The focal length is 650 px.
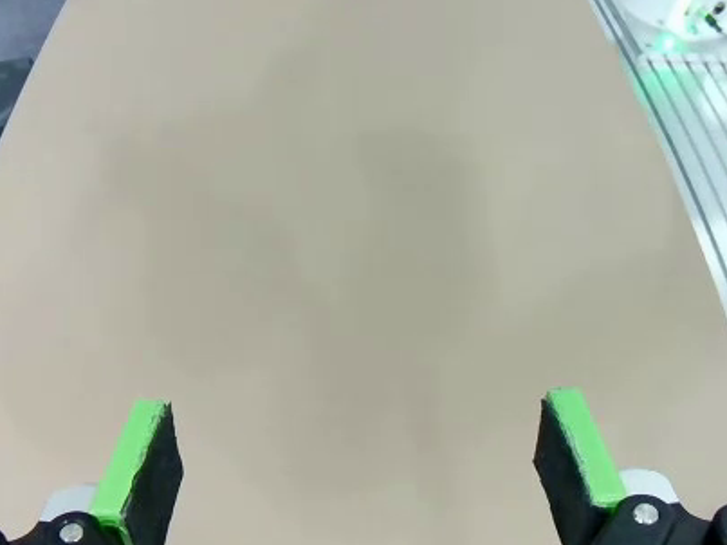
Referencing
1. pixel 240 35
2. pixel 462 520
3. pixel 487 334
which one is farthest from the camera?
pixel 240 35

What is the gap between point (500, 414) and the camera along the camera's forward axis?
0.393m

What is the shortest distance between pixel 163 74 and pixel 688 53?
0.682 meters

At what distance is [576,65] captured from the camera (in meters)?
0.577

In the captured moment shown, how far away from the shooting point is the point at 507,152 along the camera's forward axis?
514mm

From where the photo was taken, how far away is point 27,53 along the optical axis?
208.0 cm

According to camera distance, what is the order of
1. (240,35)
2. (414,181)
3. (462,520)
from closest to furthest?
1. (462,520)
2. (414,181)
3. (240,35)

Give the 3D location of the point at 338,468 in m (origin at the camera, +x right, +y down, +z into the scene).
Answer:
(-0.015, 0.117, 0.379)

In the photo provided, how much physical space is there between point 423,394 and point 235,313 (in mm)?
138

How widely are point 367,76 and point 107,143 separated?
0.790 ft

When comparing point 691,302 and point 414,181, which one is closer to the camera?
point 691,302

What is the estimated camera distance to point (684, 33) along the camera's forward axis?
79.0 cm

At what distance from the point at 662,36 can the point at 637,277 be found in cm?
52.2

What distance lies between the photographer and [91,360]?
422 millimetres

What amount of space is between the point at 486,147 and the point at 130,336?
0.310 meters

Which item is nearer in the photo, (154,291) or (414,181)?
(154,291)

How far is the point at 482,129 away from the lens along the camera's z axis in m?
0.530

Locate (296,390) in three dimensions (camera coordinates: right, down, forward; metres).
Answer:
(-0.042, 0.075, 0.407)

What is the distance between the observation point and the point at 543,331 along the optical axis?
42.4cm

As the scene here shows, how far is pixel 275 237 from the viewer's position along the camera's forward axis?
0.475m

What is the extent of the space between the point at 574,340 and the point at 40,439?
36.0cm

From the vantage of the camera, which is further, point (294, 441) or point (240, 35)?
point (240, 35)

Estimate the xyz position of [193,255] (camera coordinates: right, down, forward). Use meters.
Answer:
(-0.124, -0.012, 0.469)
